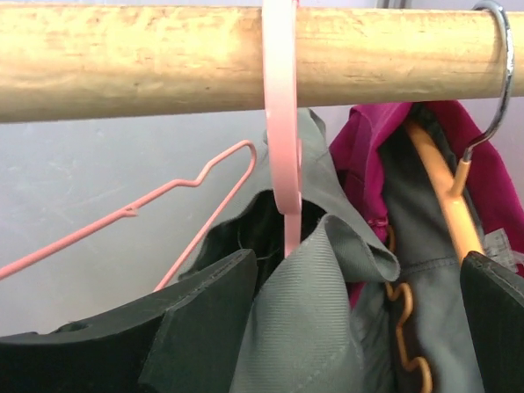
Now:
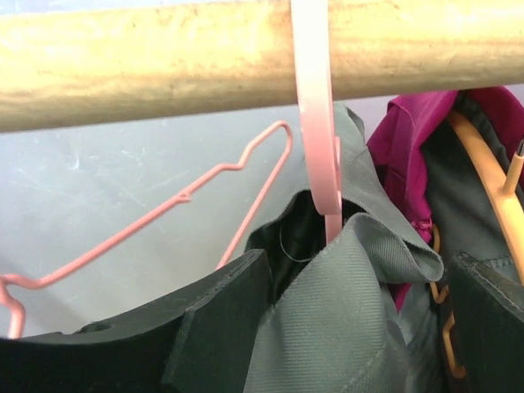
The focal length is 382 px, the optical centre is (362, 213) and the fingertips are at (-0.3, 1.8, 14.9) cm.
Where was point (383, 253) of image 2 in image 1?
[346, 253]
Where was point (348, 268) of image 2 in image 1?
[319, 266]
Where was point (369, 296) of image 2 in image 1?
[336, 294]
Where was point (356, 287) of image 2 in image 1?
[325, 285]
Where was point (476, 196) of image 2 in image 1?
[428, 200]
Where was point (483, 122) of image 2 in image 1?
[436, 131]
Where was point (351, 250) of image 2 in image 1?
[322, 248]
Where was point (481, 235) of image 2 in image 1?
[431, 236]
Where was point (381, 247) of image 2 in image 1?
[344, 247]
